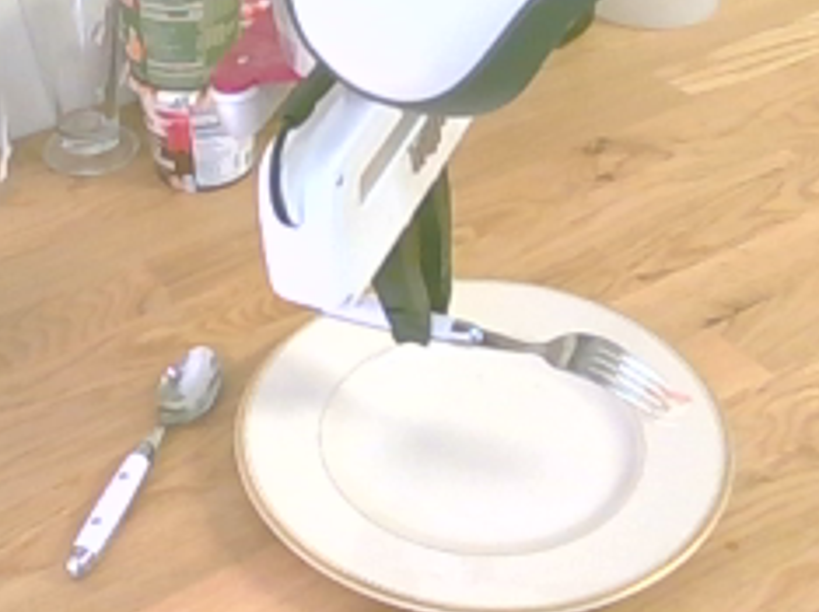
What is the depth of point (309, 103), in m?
0.548
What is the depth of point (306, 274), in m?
0.571
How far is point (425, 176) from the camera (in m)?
0.632
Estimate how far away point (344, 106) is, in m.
0.568
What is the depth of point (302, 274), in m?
0.572
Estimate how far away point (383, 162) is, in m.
0.594
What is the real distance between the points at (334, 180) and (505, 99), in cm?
12.7
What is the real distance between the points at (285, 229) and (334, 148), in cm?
4.0
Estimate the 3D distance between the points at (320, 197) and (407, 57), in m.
0.133
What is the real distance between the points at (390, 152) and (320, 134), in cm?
5.2
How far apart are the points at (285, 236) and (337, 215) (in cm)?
2.4
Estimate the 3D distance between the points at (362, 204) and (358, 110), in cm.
4.0
